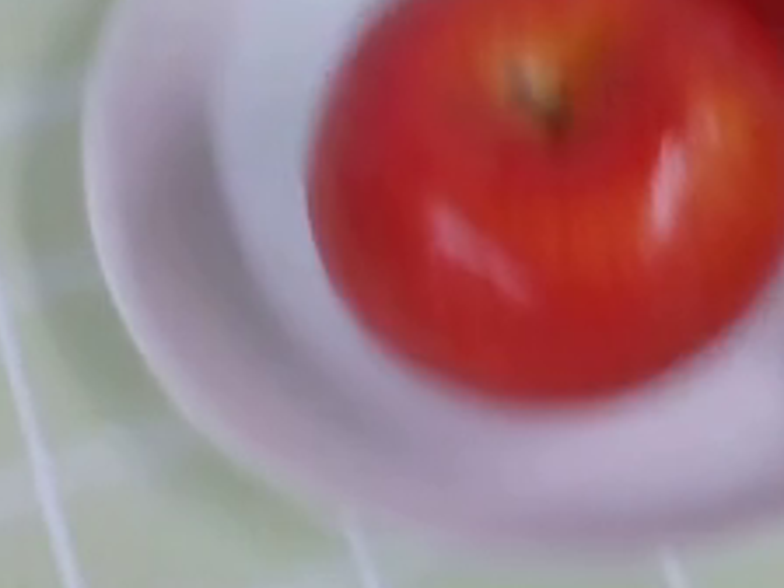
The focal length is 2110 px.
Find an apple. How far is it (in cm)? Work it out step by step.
Position in the image: (561, 134)
Edges: (394, 5), (718, 330)
Size in the image = sqrt((718 - 394)^2 + (330 - 5)^2) = 459 px
Actual size: about 7.2 cm
Depth = focal length * actual size / size in the image = 2110 * 7.2 / 459 = 33.1 cm
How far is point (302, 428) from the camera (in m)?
0.368
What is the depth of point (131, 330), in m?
0.370
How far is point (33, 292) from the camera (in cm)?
40.3
